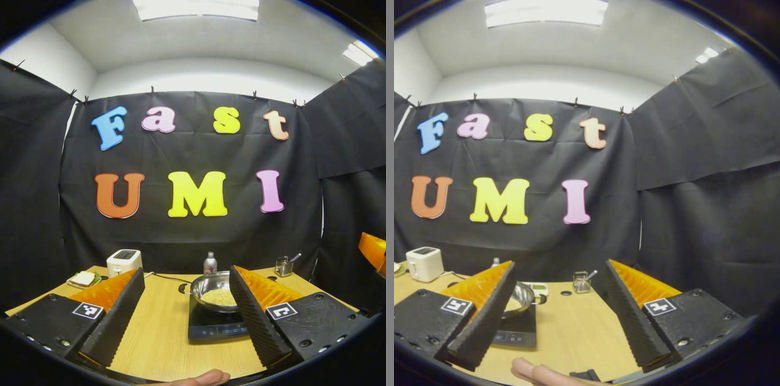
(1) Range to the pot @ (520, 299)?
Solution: About 47.4 cm.
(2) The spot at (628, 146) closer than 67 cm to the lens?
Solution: Nope.
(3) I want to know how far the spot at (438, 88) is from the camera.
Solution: About 104.5 cm.
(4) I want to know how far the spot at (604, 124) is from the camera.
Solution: About 126.9 cm.
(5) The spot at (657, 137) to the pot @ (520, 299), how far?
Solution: About 120.9 cm.
